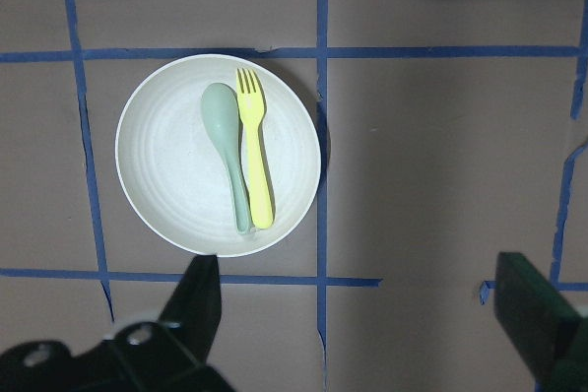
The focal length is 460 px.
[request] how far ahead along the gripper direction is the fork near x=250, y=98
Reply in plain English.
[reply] Along the gripper's pointing direction, the fork near x=250, y=98 lies ahead of the fingertips by 28.4 cm.
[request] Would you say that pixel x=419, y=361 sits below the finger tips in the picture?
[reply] Yes.
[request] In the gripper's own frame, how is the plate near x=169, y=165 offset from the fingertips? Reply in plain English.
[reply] The hand-frame displacement from the fingertips to the plate near x=169, y=165 is 17.3 cm left, 3.7 cm down and 30.1 cm forward.
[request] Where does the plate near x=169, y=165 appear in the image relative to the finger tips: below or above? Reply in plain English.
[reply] In the image, the plate near x=169, y=165 is above the finger tips.
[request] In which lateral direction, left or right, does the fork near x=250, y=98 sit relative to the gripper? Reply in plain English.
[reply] Measured against the claw, the fork near x=250, y=98 lies left.
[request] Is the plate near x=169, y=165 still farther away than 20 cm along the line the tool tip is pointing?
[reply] yes
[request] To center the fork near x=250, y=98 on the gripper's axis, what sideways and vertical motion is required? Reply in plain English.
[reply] In the gripper's frame, pointing the fingers straight at the fork near x=250, y=98 calls for a shift of 8.6 cm left and 3.2 cm up.
